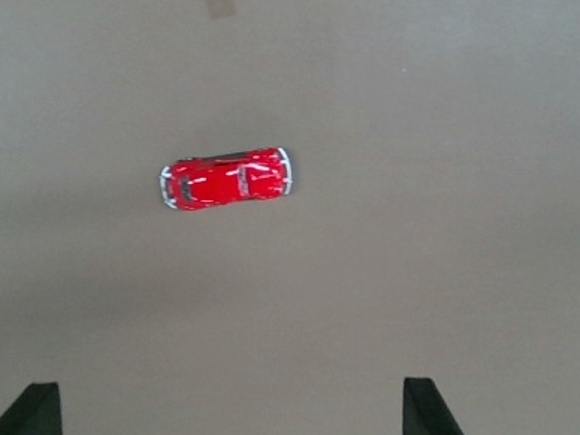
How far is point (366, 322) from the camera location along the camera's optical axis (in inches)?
22.59

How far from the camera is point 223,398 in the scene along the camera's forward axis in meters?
0.58

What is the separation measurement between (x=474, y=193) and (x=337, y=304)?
16.7 centimetres

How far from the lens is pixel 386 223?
1.810 feet

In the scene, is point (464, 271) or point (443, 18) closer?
point (443, 18)

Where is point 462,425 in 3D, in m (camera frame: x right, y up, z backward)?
(0.174, -0.208, -0.605)

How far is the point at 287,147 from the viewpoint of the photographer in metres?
0.53

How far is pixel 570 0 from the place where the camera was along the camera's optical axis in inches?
20.15

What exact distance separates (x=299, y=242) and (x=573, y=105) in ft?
0.93

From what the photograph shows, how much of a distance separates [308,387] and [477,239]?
8.62 inches

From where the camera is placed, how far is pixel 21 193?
1.731 feet

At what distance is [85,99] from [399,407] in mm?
425

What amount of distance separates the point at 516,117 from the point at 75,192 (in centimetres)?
41.3

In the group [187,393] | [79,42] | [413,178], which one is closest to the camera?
[79,42]

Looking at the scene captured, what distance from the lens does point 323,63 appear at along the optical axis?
51.4 cm

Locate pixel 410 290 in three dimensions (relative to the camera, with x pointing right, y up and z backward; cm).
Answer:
(11.5, -7.0, -56.8)

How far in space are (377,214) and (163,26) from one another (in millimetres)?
260

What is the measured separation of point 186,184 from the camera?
20.01 inches

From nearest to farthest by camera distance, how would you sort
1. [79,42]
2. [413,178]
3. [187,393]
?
1. [79,42]
2. [413,178]
3. [187,393]

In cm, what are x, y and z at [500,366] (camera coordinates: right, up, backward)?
(20.8, -14.7, -59.2)

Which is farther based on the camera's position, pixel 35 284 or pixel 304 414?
pixel 304 414

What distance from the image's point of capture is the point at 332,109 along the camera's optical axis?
524 mm

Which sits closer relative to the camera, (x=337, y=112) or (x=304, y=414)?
(x=337, y=112)
